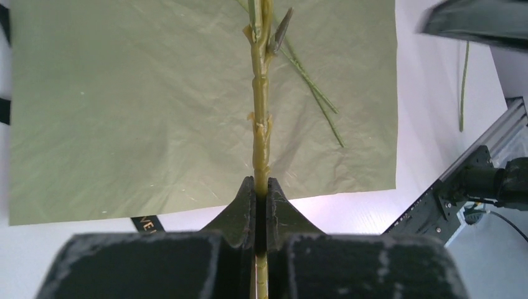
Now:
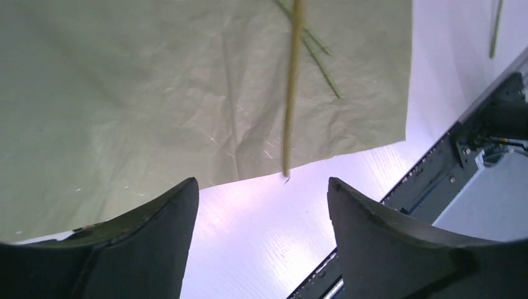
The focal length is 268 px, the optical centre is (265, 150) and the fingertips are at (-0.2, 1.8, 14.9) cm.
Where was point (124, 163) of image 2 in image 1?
[185, 171]
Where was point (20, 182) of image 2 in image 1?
[115, 173]
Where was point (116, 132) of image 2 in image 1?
[184, 148]
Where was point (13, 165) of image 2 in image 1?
[113, 161]
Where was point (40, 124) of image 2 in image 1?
[138, 134]
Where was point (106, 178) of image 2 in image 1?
[171, 180]
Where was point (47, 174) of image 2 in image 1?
[133, 170]
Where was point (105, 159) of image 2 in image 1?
[173, 165]
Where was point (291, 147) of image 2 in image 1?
[305, 180]
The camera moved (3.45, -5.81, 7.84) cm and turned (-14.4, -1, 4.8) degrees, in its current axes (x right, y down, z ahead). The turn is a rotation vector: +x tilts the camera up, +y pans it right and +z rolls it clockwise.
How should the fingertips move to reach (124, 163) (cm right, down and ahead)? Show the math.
Same point in image 1: (185, 171)
Lens distortion: small
With the camera's turn undone = (185, 171) rotated by (14.4, 1, -4.8) degrees = (189, 110)
Shift in x = 189 − 124 = 65 px
Pixels from centre = 189 − 265 = -76 px
Depth = (focal length × move right − pixels from centre × move ahead) / shift = (268 × 3.45 − (-76) × 7.84) / 65 = (924.6 − (-595.84)) / 65 = 1520.44 / 65 = 23.4 cm
Right of the camera = (x − centre x) × depth / focal length = (124 − 265) × 23.4 / 268 = -12.3 cm
Down from the camera = (y − centre y) × depth / focal length = (163 − 150) × 23.4 / 268 = 1.1 cm
Offset = (right, down, depth) − fingertips = (-12.3, 1.1, 23.4) − (-0.2, 1.8, 14.9) = (-12.1, -0.7, 8.5) cm
Between the fingers? no
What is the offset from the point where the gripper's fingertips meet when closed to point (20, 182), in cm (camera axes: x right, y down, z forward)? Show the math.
Same point in image 1: (115, 173)
Lens distortion: small
With the camera's turn undone = (115, 173) rotated by (14.4, 1, -4.8) degrees = (120, 118)
Shift in x = 120 − 20 = 100 px
Pixels from centre = 120 − 265 = -145 px
Depth = (focal length × move right − pixels from centre × move ahead) / shift = (268 × 3.45 − (-145) × 7.84) / 100 = (924.6 − (-1136.8)) / 100 = 2061.4 / 100 = 20.6 cm
Right of the camera ≈ -19.0 cm
Down from the camera ≈ 2.5 cm
Offset = (right, down, depth) − fingertips = (-19.0, 2.5, 20.6) − (-0.2, 1.8, 14.9) = (-18.8, 0.7, 5.7) cm
Between the fingers? no
